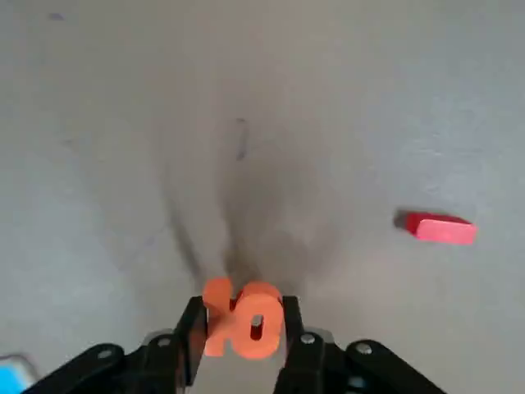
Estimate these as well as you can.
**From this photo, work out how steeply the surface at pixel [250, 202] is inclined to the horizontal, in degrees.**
0

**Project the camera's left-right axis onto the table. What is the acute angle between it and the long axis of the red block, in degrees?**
9

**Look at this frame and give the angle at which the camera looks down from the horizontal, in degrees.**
74

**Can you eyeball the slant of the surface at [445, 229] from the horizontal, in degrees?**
3

